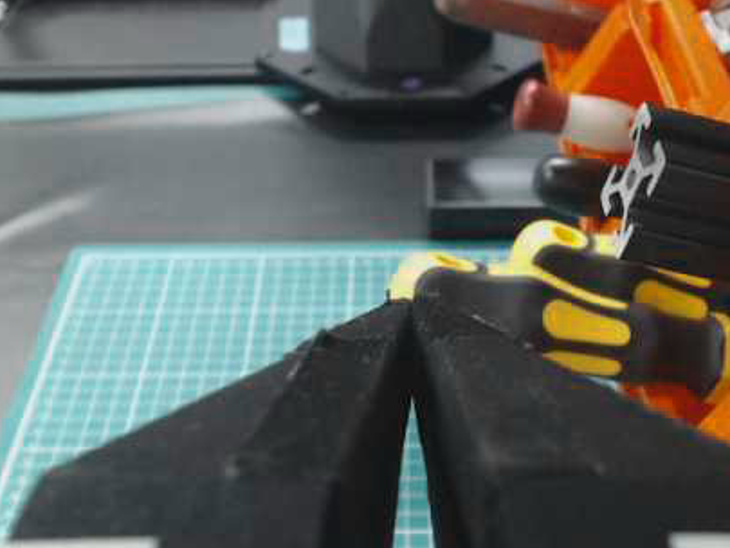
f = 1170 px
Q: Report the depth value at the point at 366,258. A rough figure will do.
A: roughly 0.56 m
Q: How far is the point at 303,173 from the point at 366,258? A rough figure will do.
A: roughly 0.09 m
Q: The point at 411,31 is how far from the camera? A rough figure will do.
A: roughly 0.63 m
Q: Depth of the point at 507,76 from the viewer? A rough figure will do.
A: roughly 0.65 m
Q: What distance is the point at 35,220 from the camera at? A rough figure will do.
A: roughly 0.61 m
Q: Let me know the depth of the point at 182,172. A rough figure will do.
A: roughly 0.63 m
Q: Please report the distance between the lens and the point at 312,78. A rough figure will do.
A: roughly 0.66 m
